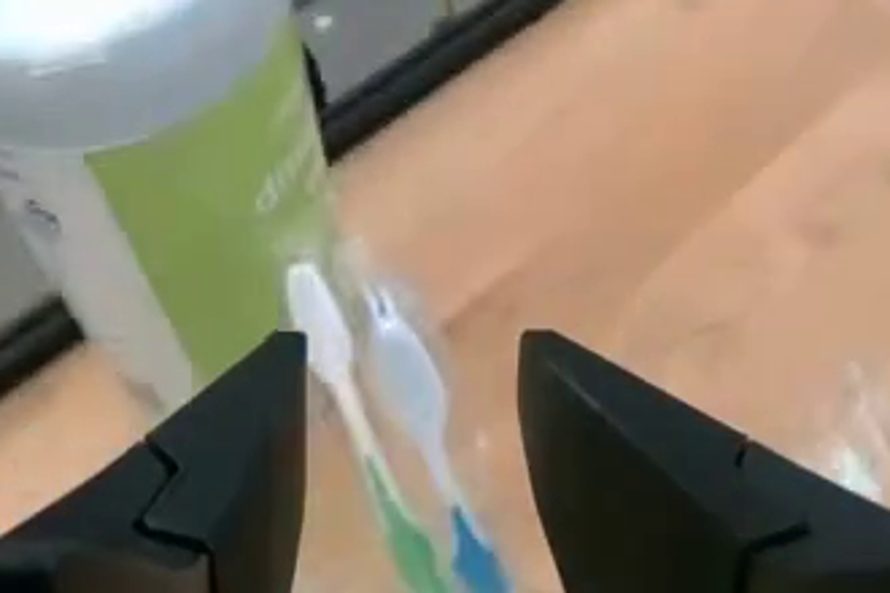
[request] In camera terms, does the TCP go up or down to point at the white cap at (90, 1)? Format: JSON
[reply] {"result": "up"}
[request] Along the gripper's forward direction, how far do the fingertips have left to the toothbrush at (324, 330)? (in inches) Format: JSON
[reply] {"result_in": 4}
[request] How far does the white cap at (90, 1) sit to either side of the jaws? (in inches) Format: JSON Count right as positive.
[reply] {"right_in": -3}
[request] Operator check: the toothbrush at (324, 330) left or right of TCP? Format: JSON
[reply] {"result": "left"}
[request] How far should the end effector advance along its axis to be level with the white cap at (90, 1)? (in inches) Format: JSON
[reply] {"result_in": 5}
